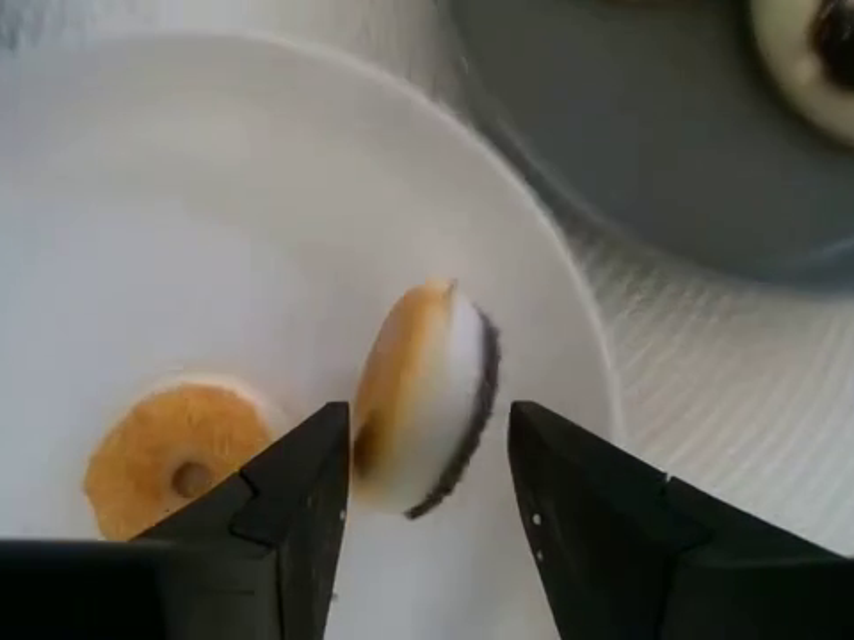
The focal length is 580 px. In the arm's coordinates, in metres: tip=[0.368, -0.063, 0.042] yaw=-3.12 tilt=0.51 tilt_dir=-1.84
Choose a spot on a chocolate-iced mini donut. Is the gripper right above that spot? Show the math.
Chocolate-iced mini donut: at (426, 413)
Going straight down, the gripper lands at: (412, 427)
Error right in the image ≈ 0.000 m
Error up in the image ≈ 0.002 m
Image right, in the arm's axes = (cos(yaw), sin(yaw)) = (cos(-3.12), sin(-3.12)) = (-1.000, -0.022)
Image up, in the arm's axes = (-sin(yaw), cos(yaw)) = (0.022, -1.000)
Move = error right * image right + error up * image up = 0.000 * (-1.000, -0.022) + 0.002 * (0.022, -1.000) = (0.000, -0.002) m
Goal = tip + move = (0.368, -0.063) + (0.000, -0.002) = (0.368, -0.065) m
Distance to move = sqrt(0.000^2 + (-0.002)^2) = 0.002 m
Lined up (within 0.02 m)? 0.002 < 0.02, so yes
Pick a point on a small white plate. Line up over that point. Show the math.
Small white plate: at (54, 267)
Going straight down, the gripper lands at: (412, 427)
Error right in the image ≈ -0.078 m
Error up in the image ≈ 0.038 m
Image right, in the arm's axes = (cos(yaw), sin(yaw)) = (cos(-3.12), sin(-3.12)) = (-1.000, -0.022)
Image up, in the arm's axes = (-sin(yaw), cos(yaw)) = (0.022, -1.000)
Move = error right * image right + error up * image up = -0.078 * (-1.000, -0.022) + 0.038 * (0.022, -1.000) = (0.079, -0.036) m
Goal = tip + move = (0.368, -0.063) + (0.079, -0.036) = (0.447, -0.099) m
Distance to move = sqrt(0.079^2 + (-0.036)^2) = 0.087 m
Lined up to begin with (within 0.02 m)? 0.087 >= 0.02, so no
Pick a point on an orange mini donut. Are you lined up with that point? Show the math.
Orange mini donut: at (178, 461)
Going straight down, the gripper lands at: (412, 427)
Error right in the image ≈ -0.046 m
Error up in the image ≈ -0.008 m
Image right, in the arm's axes = (cos(yaw), sin(yaw)) = (cos(-3.12), sin(-3.12)) = (-1.000, -0.022)
Image up, in the arm's axes = (-sin(yaw), cos(yaw)) = (0.022, -1.000)
Move = error right * image right + error up * image up = -0.046 * (-1.000, -0.022) + (-0.008) * (0.022, -1.000) = (0.046, 0.009) m
Goal = tip + move = (0.368, -0.063) + (0.046, 0.009) = (0.414, -0.054) m
Distance to move = sqrt(0.046^2 + 0.009^2) = 0.047 m
Lined up (within 0.02 m)? 0.047 >= 0.02, so no
